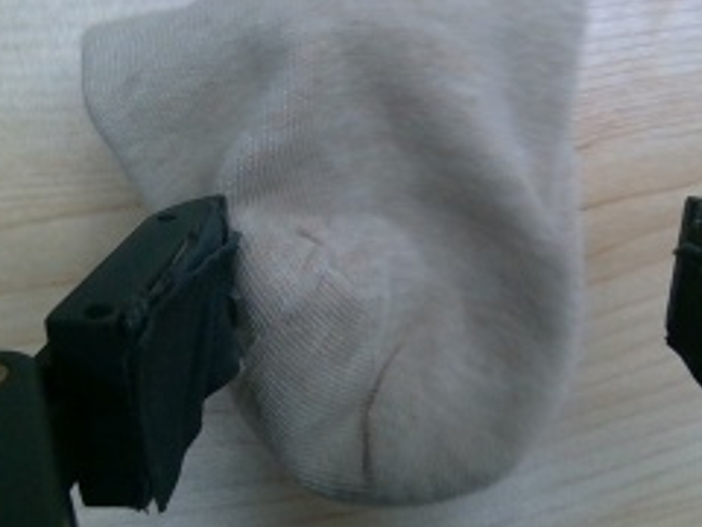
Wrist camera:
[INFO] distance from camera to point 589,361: 143 mm
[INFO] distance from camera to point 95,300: 69 mm
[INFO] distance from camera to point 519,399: 99 mm
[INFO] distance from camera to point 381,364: 94 mm
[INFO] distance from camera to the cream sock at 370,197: 93 mm
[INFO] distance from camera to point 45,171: 125 mm
